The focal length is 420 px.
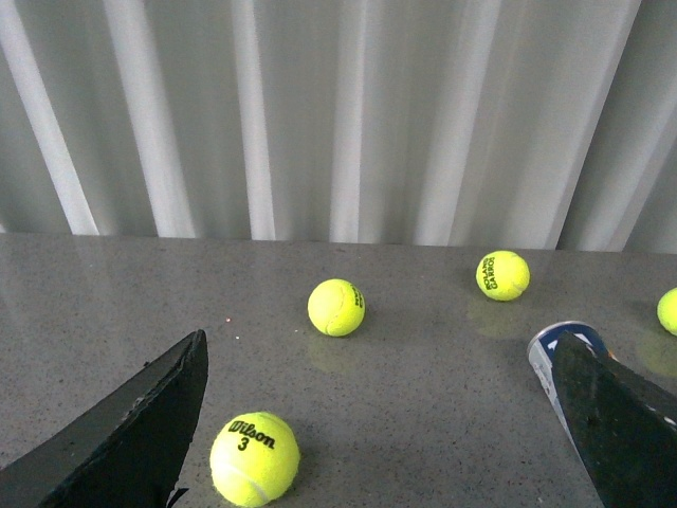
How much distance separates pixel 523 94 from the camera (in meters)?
0.608

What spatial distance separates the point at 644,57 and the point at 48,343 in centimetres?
84.2

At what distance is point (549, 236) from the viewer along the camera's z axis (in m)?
0.715

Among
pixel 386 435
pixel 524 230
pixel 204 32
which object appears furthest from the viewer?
pixel 524 230

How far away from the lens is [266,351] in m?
0.484

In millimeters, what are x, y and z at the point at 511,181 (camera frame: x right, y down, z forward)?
(283, -128, 685)

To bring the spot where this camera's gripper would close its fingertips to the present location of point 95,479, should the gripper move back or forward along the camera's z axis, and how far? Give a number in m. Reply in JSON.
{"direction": "back", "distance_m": 0.041}

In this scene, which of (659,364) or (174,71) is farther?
(174,71)

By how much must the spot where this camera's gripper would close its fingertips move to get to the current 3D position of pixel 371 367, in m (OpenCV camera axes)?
(0.029, 0.099, 0.371)

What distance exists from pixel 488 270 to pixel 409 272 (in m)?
0.119

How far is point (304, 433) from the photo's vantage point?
39.5cm

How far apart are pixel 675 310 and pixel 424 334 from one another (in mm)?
324

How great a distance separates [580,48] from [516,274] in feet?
1.035

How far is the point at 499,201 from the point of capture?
27.73 inches

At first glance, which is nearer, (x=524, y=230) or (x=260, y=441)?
(x=260, y=441)

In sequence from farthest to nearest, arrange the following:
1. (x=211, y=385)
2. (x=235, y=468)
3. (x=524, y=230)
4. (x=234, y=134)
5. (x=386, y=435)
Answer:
(x=524, y=230), (x=234, y=134), (x=211, y=385), (x=386, y=435), (x=235, y=468)

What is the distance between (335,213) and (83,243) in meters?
0.408

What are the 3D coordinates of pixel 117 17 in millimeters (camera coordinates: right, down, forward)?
(-276, -304, 524)

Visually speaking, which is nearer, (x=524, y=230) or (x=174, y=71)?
(x=174, y=71)

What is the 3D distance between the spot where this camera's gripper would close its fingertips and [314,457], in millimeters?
315

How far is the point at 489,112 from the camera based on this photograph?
60.7 cm

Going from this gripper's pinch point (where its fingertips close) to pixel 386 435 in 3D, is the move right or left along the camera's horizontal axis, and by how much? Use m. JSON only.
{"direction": "right", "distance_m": 0.037}

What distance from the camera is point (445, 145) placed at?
24.84 inches

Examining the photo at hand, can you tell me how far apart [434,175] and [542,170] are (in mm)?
171

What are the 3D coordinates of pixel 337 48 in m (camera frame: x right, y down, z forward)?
(0.000, -0.283, 0.561)

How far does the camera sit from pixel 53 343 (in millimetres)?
479

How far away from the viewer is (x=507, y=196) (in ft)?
2.297
